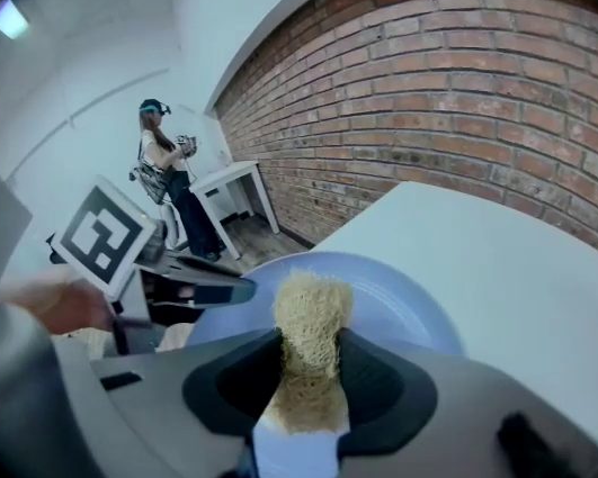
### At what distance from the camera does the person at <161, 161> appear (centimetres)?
113.4 centimeters

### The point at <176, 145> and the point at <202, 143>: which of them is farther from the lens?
the point at <202, 143>

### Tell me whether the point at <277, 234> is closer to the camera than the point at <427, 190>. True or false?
false

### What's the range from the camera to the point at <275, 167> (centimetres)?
126.4 centimeters

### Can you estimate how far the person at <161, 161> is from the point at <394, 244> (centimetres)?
168.6 centimeters

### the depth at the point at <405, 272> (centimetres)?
19.9 centimeters

